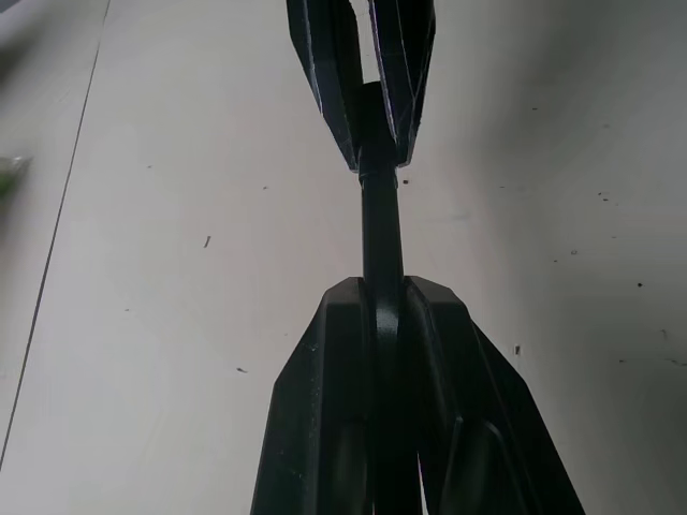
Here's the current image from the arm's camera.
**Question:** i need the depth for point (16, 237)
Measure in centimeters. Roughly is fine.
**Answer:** 24

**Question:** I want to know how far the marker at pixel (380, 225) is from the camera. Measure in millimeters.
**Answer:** 102

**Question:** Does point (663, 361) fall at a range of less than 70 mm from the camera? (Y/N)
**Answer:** N

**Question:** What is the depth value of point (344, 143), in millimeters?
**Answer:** 108

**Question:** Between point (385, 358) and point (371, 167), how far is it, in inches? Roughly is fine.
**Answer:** 2

